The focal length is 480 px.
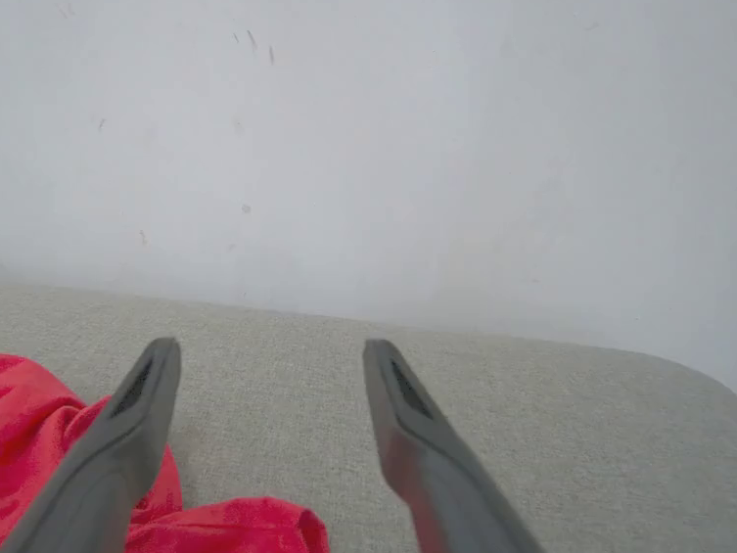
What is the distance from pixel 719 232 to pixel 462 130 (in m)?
0.274

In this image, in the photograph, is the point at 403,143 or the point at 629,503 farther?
the point at 403,143

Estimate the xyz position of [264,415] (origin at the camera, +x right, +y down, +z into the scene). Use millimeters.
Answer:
(-64, 87, 289)

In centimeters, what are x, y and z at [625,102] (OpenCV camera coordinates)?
(21.9, -14.9, 47.4)

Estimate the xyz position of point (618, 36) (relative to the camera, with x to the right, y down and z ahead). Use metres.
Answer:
(0.200, -0.195, 0.450)

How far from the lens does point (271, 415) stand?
29.0 centimetres

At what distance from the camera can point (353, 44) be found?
44.8cm

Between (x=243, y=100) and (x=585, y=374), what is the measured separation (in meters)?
0.386

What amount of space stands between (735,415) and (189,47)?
0.544 m

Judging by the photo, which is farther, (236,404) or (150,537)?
(236,404)

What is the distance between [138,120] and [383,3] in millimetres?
256

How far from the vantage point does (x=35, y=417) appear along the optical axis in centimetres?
19.9

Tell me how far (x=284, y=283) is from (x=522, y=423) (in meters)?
0.319

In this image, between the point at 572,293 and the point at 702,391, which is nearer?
the point at 702,391

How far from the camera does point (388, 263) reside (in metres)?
0.549

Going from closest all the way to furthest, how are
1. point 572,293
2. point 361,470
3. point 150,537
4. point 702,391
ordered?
point 150,537
point 361,470
point 702,391
point 572,293

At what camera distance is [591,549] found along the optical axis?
9.76 inches

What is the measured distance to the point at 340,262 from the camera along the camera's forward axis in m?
0.548

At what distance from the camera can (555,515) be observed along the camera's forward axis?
26.3cm

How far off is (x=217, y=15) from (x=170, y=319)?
27.5 cm

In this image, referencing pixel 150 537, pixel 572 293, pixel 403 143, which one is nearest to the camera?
pixel 150 537

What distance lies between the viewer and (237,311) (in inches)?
16.61

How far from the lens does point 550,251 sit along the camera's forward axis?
0.540 meters
